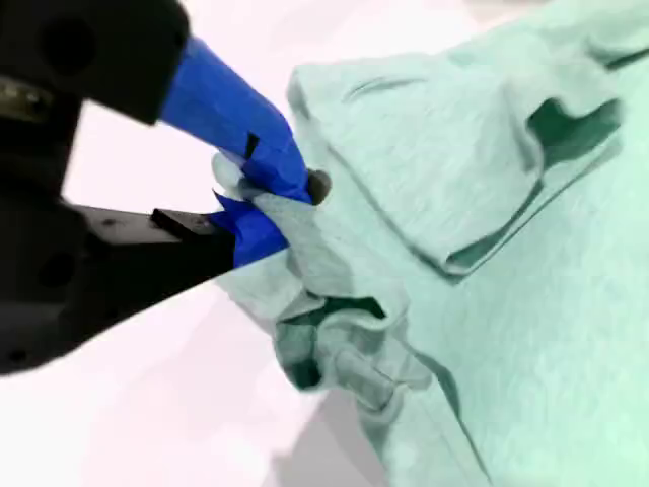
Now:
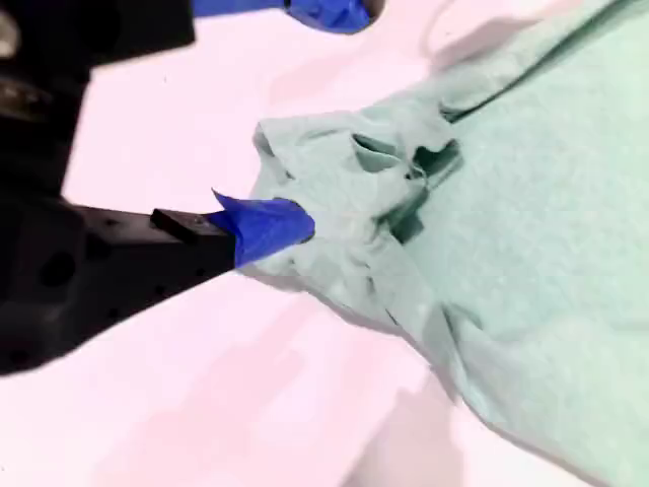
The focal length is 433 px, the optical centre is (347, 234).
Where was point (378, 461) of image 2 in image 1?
out of view
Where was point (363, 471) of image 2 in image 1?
out of view
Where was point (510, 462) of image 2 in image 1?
out of view
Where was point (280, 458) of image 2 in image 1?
out of view
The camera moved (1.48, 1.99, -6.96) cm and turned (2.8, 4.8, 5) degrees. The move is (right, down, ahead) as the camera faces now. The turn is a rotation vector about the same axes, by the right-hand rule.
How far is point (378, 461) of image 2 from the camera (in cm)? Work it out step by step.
In image 1: out of view, so can't triangulate
Estimated depth ≈ 16.6 cm
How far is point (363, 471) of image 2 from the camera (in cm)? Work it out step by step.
In image 1: out of view, so can't triangulate
Estimated depth ≈ 16.8 cm
